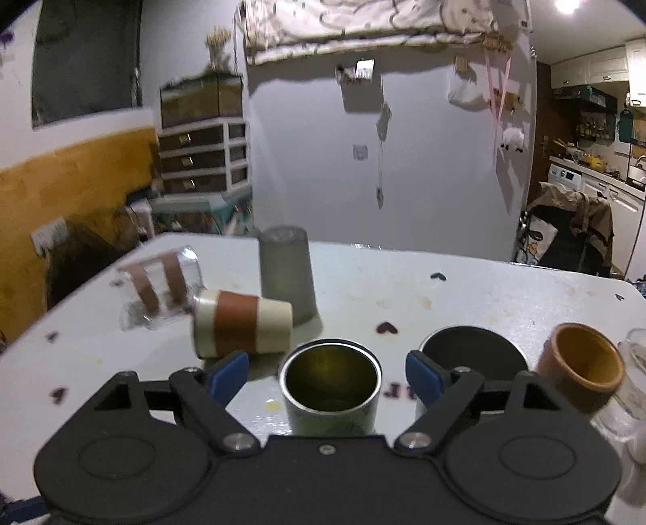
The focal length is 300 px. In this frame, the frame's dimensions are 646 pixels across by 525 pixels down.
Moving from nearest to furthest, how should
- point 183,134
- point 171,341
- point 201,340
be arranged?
point 201,340
point 171,341
point 183,134

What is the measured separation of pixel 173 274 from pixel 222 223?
722mm

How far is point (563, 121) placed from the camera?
213.7 cm

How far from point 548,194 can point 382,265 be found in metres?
0.880

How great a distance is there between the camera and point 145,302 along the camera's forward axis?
0.380m

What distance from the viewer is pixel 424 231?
1.143 metres

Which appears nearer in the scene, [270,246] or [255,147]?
[270,246]

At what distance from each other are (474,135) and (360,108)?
433 mm

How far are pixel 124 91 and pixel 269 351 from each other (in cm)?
153.4

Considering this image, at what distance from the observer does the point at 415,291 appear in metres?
0.451

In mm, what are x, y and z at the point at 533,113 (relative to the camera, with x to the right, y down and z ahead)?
(765, -629, 807)

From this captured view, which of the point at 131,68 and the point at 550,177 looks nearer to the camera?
the point at 131,68

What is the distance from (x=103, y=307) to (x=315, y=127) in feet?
3.182

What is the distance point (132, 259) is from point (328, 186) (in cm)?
80.9

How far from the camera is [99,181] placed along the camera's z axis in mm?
941

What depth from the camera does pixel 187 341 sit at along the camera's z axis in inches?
13.99

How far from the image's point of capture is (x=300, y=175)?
3.839ft

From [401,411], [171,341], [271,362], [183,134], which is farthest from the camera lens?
[183,134]

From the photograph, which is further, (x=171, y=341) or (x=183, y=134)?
(x=183, y=134)

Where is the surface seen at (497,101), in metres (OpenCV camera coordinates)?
(0.600, -0.641, 0.815)

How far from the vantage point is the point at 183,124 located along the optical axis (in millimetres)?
974

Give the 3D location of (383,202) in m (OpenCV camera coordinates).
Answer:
(0.211, -0.304, 1.143)

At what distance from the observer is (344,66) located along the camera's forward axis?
2.953 feet
